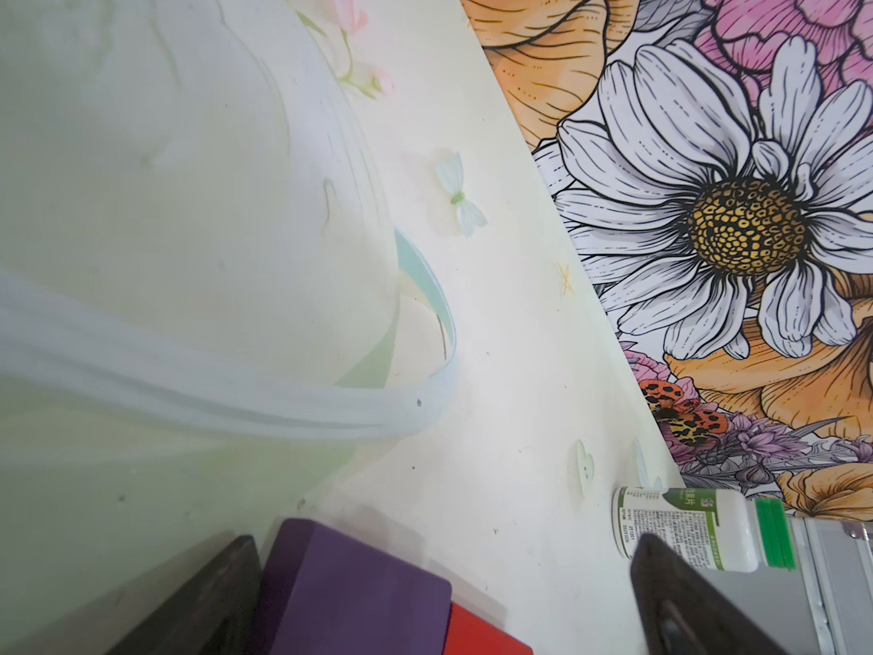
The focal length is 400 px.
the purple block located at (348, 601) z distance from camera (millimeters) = 100
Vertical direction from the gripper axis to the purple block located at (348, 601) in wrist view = down
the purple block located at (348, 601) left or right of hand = left
